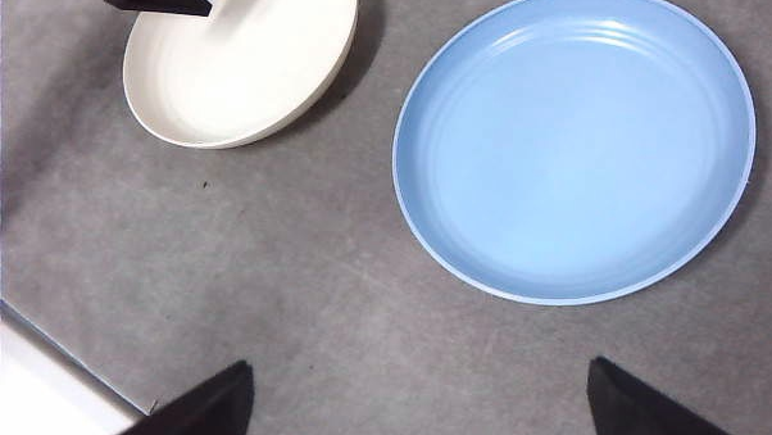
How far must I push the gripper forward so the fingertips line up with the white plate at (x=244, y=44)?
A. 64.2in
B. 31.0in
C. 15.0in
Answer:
C
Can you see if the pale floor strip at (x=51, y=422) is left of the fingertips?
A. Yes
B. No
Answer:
A
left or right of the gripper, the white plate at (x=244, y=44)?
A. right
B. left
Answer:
B
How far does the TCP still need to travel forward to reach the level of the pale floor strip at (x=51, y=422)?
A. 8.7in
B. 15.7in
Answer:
A
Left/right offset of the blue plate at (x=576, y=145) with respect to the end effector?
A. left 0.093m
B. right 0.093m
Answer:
B
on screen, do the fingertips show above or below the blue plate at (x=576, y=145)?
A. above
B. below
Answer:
B
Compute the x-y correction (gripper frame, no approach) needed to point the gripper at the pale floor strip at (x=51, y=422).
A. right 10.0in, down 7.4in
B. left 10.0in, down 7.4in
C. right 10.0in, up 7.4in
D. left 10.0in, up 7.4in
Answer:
B
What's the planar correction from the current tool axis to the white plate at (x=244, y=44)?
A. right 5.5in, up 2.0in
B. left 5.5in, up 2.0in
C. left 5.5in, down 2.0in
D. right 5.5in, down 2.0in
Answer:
B
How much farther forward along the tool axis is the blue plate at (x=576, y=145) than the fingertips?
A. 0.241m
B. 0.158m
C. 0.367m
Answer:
A
